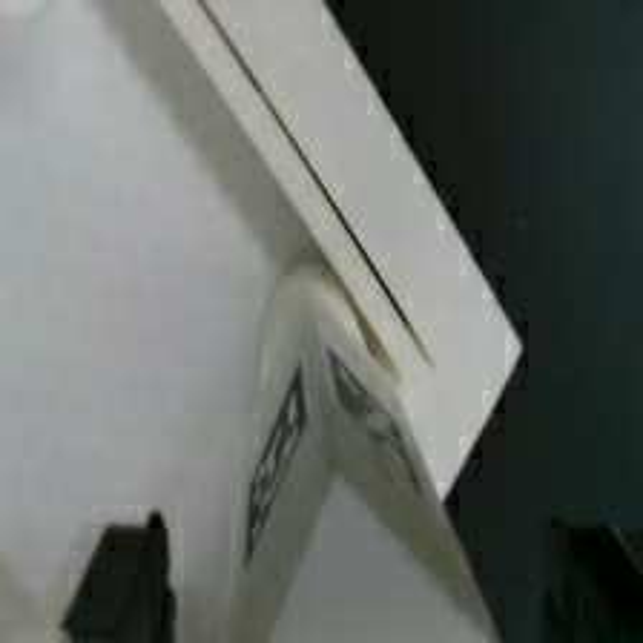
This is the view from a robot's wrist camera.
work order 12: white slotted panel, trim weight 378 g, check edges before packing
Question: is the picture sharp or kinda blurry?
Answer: kinda blurry, with blocky compression artifacts

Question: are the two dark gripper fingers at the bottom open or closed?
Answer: open, spread wide apart

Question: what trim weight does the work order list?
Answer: 378 g

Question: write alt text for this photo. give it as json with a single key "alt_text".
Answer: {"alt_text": "close-up of a pale angled piece with black and white markers, next to a white board with a long slot, against a dark background"}

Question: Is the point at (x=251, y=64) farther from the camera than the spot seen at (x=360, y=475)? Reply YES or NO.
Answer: YES

